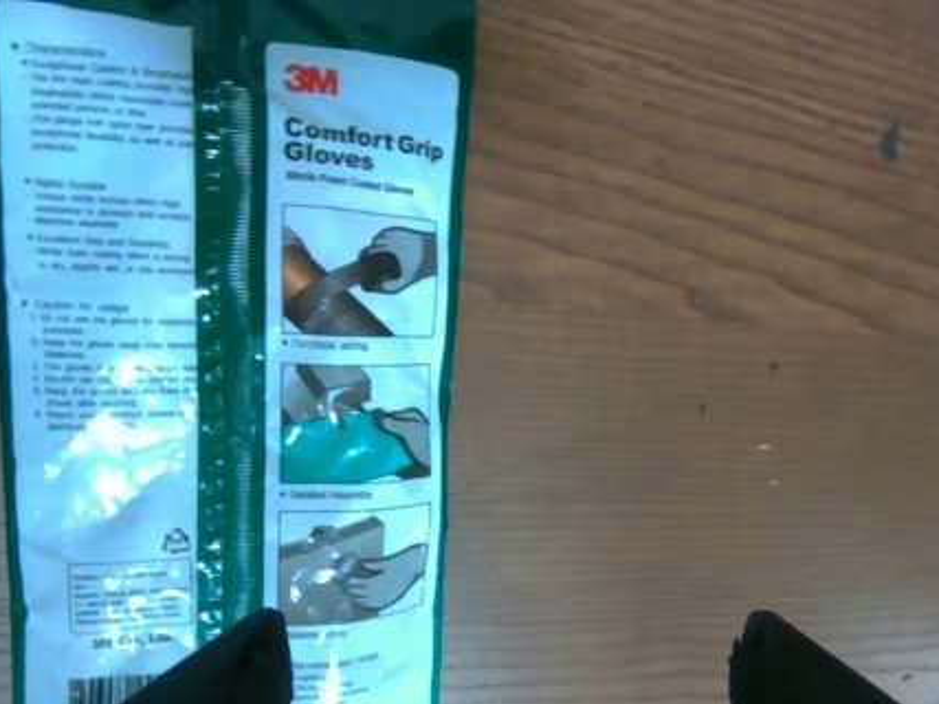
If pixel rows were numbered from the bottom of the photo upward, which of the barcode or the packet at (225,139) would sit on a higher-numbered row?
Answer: The packet
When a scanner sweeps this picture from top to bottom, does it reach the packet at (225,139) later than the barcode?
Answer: No
